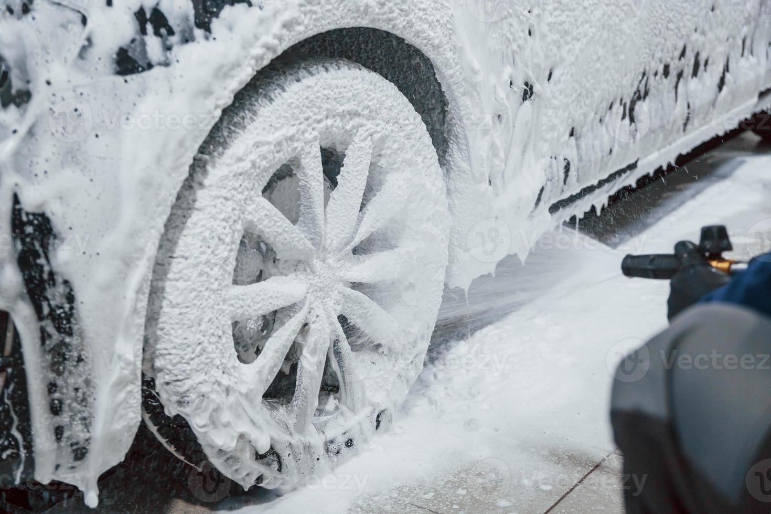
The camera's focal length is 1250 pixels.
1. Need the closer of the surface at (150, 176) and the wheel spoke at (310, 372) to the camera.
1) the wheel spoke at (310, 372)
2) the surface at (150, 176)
2
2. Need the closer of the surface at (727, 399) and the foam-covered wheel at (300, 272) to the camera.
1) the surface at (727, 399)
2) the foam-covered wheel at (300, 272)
1
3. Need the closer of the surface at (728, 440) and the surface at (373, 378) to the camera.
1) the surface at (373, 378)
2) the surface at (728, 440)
2
